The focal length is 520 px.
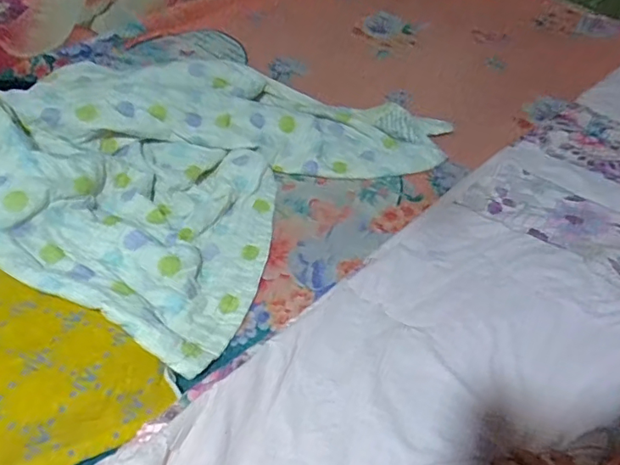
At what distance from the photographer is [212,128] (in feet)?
3.68

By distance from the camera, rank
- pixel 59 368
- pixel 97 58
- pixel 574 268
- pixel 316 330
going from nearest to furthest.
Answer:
pixel 59 368 < pixel 316 330 < pixel 574 268 < pixel 97 58

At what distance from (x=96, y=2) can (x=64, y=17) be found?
9.9 cm

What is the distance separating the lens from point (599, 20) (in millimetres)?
1610

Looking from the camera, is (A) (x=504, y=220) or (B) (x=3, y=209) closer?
(B) (x=3, y=209)

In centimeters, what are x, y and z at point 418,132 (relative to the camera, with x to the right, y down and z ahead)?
(24.4, -22.4, 117.2)

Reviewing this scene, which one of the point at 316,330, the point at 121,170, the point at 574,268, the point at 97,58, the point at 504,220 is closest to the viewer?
the point at 316,330

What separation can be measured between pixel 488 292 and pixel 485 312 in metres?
0.04

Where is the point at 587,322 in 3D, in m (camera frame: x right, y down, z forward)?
(0.393, 0.128, 0.746)

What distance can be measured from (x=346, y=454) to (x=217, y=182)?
628 mm

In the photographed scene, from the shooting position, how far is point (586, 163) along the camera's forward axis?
1.04 metres

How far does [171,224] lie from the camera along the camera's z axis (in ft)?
3.27

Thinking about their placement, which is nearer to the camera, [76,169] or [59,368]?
[59,368]

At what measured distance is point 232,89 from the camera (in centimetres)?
122.1

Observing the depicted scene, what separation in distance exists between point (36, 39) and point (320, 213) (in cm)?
94.3

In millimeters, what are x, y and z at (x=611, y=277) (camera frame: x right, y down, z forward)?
(461, 68, 805)

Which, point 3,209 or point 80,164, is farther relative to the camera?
point 80,164

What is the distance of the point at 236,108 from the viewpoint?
3.847 ft

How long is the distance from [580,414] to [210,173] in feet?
2.61

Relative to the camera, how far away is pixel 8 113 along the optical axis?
990mm

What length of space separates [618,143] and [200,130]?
2.875 feet

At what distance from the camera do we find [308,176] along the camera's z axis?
1.12 metres

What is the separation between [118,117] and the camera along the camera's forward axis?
107.3 cm
